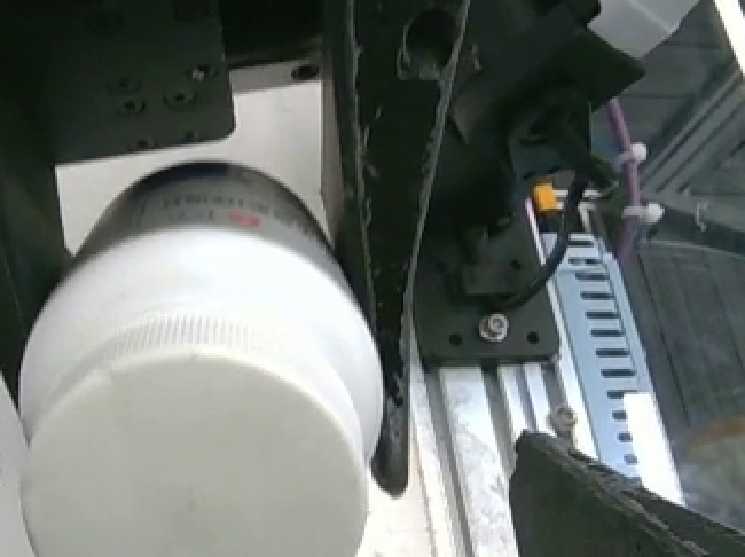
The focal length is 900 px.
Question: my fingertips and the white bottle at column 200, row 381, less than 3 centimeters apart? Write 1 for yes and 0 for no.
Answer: 0

